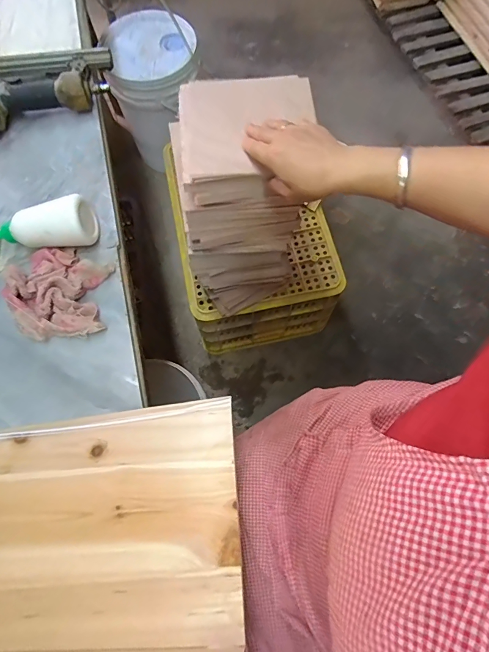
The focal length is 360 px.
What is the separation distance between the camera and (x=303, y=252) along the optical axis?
3.108ft

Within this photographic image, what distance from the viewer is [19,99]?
21.79 inches

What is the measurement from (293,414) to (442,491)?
13.73 inches

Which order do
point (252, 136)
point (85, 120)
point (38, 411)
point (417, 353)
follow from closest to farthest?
1. point (38, 411)
2. point (252, 136)
3. point (85, 120)
4. point (417, 353)

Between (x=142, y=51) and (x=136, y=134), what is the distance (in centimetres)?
23.8

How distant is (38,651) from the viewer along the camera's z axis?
1.117 feet

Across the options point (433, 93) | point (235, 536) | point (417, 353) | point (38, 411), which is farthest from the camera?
point (433, 93)

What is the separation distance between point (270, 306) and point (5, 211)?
0.570m

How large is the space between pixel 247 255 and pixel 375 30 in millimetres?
1533

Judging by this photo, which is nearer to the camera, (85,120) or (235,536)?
(235,536)

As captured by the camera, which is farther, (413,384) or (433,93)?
(433,93)

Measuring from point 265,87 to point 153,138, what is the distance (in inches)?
31.93

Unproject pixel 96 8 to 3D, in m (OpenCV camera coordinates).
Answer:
(-0.550, -1.179, 1.353)

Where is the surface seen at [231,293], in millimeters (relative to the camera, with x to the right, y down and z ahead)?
(-27, -73, 798)

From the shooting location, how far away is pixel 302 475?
1.459 ft

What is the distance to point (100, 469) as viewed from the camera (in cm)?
39.4

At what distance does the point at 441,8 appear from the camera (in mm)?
1450

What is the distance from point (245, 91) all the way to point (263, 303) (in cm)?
46.5

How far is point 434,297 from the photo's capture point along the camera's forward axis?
116.6 cm

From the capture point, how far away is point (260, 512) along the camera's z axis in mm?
456

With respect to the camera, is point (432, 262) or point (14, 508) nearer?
point (14, 508)

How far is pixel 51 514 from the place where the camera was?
38.2 cm

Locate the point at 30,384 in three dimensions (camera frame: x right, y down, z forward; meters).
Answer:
(-0.265, 0.072, 0.448)
